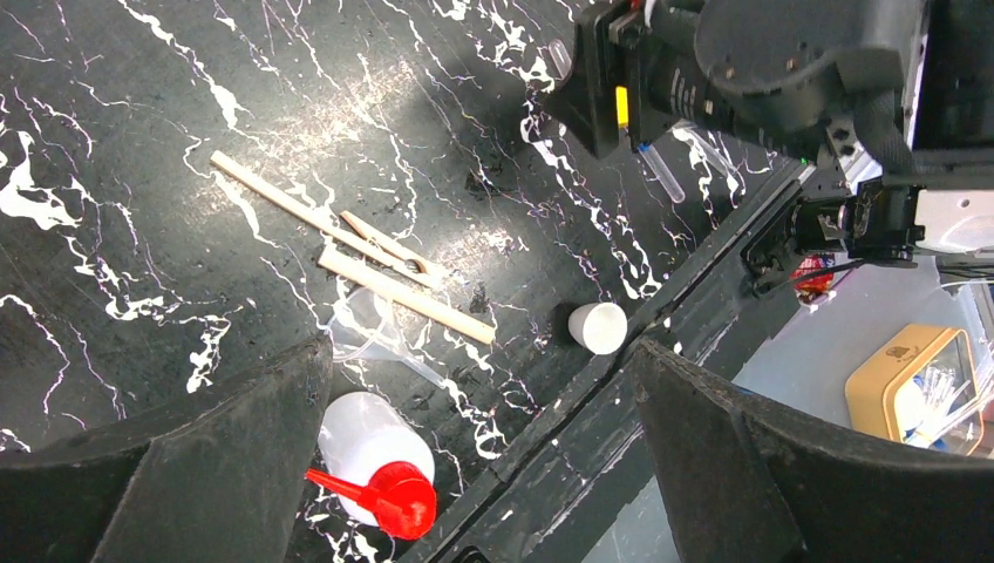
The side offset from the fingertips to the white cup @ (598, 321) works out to 10 cm right.
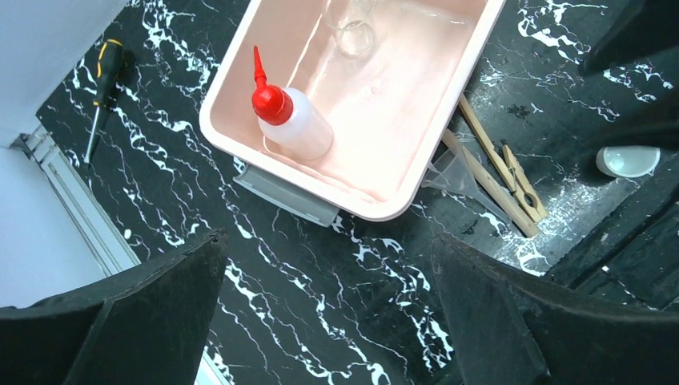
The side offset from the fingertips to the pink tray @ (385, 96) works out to 7 cm right.
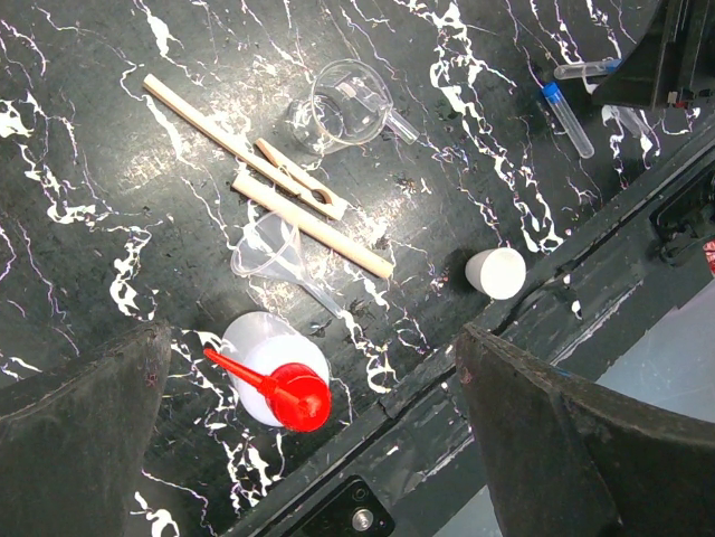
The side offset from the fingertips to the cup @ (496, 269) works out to 16 cm right.
